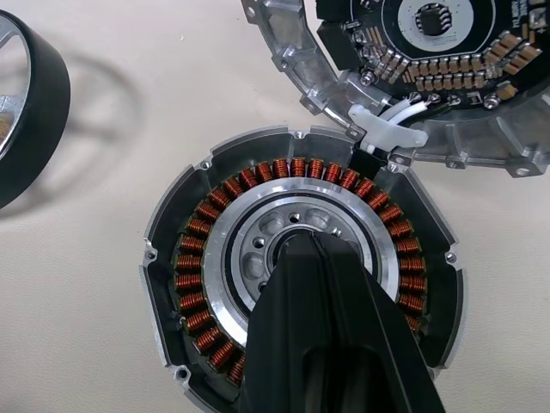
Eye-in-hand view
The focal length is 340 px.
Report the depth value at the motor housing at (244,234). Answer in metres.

0.105m or so.

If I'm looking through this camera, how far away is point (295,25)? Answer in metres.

Roughly 0.089m.

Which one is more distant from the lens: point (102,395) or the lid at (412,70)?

Point (102,395) is further.

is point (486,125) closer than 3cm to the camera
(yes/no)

No

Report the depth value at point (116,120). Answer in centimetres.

Looks like 15.5cm.

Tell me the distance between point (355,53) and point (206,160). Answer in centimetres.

Estimated: 5.6cm.

